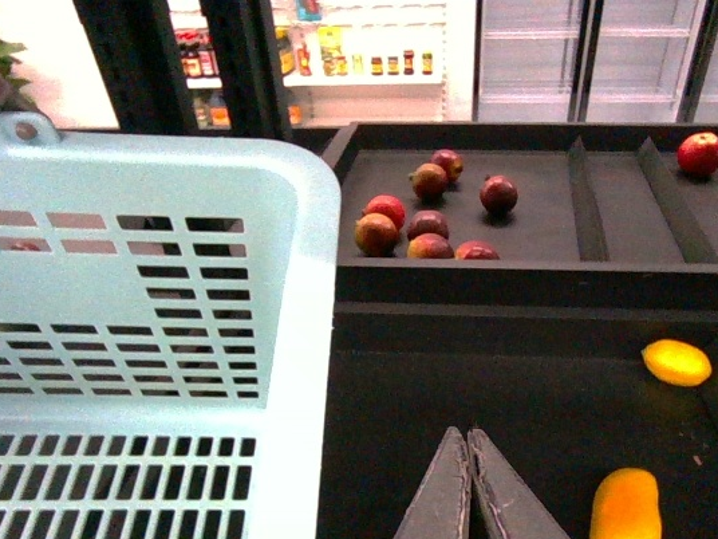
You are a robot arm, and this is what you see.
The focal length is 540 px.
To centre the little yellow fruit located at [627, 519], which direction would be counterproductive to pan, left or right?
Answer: left
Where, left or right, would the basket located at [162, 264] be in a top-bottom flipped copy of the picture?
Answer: left
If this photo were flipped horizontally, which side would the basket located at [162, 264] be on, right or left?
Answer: right
